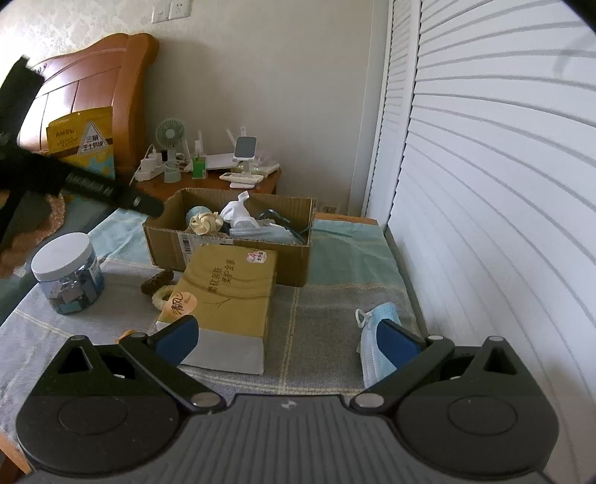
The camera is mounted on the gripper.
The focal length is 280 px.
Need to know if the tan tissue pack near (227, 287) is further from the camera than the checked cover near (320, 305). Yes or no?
No
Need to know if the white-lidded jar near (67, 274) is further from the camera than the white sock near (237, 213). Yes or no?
No
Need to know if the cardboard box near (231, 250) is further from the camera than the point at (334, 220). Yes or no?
No
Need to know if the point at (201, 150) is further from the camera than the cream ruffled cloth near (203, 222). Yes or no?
Yes
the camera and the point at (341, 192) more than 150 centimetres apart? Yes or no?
No
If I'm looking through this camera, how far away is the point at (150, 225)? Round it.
~13 inches
